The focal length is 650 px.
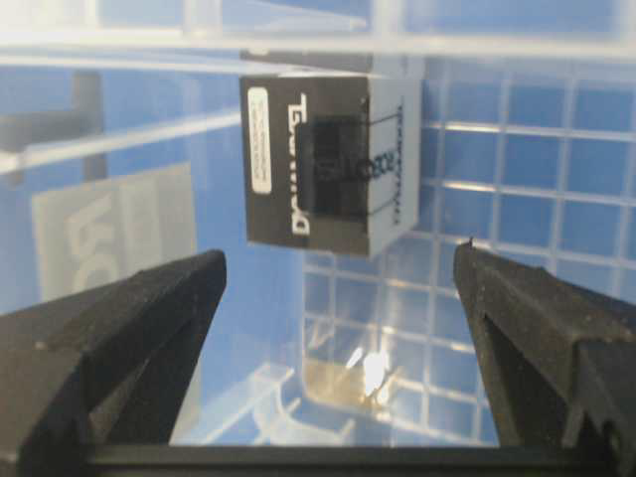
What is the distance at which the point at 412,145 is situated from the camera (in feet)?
0.766

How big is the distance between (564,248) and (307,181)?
95 millimetres

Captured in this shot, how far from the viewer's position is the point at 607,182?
0.712 feet

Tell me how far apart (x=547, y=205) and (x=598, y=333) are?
0.147m

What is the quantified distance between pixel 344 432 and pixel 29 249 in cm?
17.9

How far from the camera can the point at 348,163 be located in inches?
8.10

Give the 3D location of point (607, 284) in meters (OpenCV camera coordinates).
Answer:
(0.103, 0.013, 0.226)

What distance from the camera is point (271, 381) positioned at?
0.283 metres

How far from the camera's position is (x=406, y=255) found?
0.257 metres

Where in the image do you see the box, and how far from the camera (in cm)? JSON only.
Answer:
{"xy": [323, 164], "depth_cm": 20.9}

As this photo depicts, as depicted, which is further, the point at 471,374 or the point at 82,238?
the point at 471,374

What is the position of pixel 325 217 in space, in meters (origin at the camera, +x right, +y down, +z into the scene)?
(0.004, -0.010, 0.214)

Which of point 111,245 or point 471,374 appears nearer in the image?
point 111,245

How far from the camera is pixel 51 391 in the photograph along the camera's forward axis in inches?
2.93

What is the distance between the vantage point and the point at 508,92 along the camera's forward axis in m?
0.224

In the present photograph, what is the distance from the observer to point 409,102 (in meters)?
0.227

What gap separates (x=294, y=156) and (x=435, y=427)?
0.135 m
